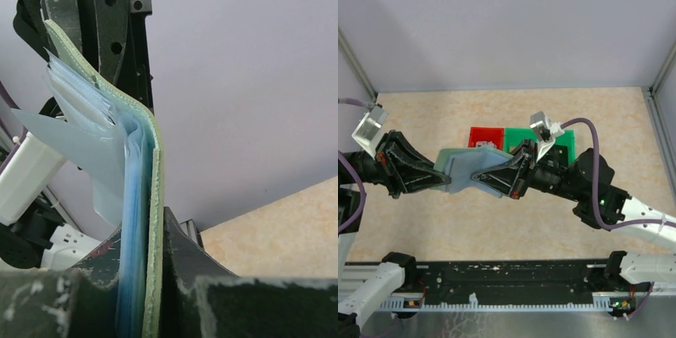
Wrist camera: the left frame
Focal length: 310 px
Which of these two is further from the camera: point (167, 97), point (129, 50)?
a: point (129, 50) b: point (167, 97)
b

Of point (137, 215) and point (221, 233), which one is farther from the camera?
a: point (221, 233) b: point (137, 215)
a

Distance of point (238, 271) from the lens?
a: 15.3 inches b: 25.1 inches c: 9.4 inches
b

